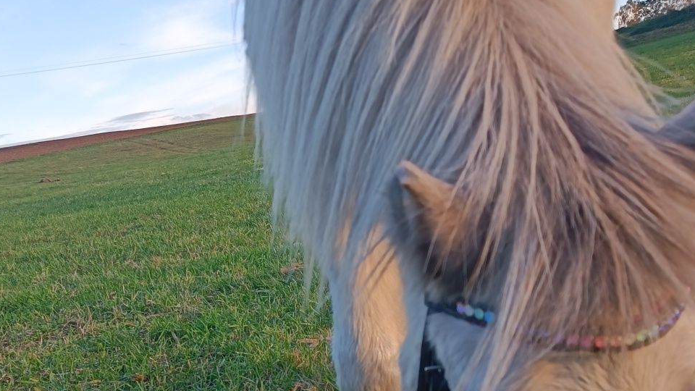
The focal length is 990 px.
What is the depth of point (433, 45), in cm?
100.5
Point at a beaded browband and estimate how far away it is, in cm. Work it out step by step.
Location: (564, 339)
Edge pixels: (428, 310), (659, 337)
Span in pixels = sqrt((659 - 428)^2 + (337 - 310)^2) = 233 px
Physical span: about 19.0 cm
Distance from the camera = focal length * physical span / span in pixels = 990 * 19.0 / 233 = 80.7 cm
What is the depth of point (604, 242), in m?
0.821
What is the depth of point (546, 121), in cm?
89.2
